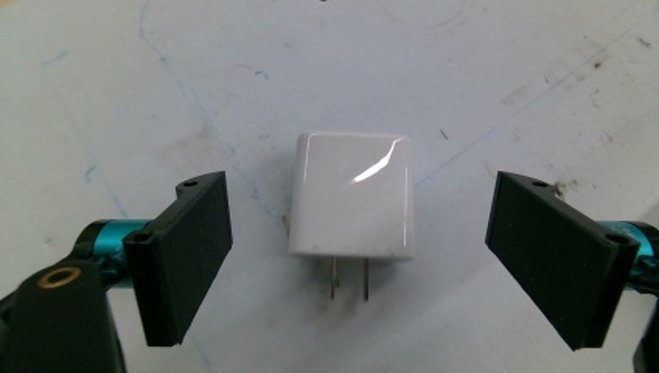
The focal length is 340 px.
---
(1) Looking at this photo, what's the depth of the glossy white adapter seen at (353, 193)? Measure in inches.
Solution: 5.1
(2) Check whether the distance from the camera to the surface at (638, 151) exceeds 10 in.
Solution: No.
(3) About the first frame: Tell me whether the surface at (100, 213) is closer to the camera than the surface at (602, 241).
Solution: No.
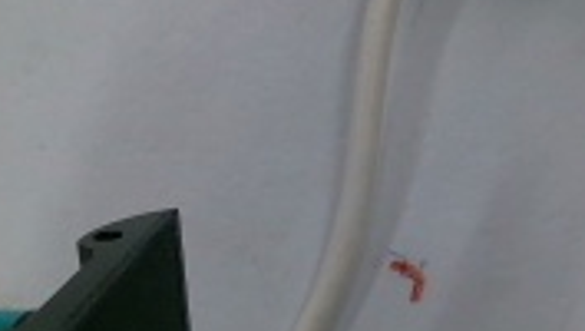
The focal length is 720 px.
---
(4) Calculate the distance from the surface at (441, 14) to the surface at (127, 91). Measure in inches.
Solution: 3.2
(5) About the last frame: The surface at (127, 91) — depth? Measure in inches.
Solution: 7.4
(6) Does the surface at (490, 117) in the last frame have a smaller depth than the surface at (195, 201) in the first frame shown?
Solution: No.
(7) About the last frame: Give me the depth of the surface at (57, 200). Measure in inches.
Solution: 7.4
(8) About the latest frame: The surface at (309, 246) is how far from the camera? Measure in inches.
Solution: 6.9
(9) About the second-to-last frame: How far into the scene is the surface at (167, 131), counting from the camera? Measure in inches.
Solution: 6.4
